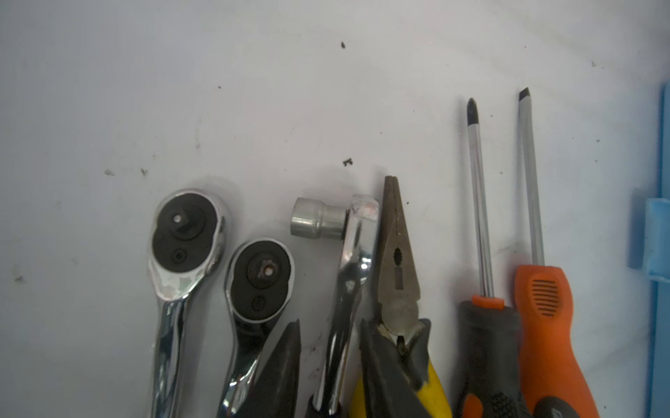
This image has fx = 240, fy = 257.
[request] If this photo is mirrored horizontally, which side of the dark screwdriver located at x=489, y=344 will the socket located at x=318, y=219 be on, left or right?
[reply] Right.
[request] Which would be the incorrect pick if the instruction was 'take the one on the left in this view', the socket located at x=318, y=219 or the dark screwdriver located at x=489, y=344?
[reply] The dark screwdriver.
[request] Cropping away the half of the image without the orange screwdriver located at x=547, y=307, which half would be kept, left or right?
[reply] Right.
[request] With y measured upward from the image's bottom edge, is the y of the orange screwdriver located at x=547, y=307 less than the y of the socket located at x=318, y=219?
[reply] Yes.
